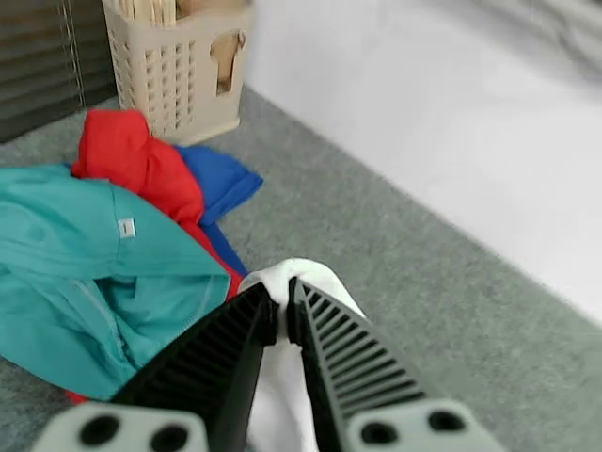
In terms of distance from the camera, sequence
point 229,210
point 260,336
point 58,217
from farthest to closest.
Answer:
point 229,210 → point 58,217 → point 260,336

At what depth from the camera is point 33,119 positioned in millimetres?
492

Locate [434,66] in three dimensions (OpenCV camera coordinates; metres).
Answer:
(0.148, -0.162, 0.449)

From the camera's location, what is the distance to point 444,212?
0.527 m

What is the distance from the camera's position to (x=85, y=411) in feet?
0.240

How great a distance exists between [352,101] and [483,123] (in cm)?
15.4

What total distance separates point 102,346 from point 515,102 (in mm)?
427

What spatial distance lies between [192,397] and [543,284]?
20.47 inches

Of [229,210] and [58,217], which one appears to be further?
[229,210]

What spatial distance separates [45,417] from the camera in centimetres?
30.8

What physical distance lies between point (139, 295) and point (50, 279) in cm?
6.9

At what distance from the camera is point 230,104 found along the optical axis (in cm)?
54.2

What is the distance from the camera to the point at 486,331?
0.437 meters

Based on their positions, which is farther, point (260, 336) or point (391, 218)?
point (391, 218)

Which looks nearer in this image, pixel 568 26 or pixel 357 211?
pixel 568 26

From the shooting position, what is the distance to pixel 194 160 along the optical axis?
0.461 meters

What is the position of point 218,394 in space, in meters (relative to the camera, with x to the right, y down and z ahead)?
(-0.015, 0.034, 0.085)

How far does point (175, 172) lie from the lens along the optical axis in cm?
44.0

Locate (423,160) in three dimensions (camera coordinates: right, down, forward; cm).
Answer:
(15.6, -7.3, 51.0)

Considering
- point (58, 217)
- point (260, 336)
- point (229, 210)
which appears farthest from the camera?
point (229, 210)

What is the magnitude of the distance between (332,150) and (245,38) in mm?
172

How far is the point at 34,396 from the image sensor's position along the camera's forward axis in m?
0.314

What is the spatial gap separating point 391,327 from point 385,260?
0.259 feet
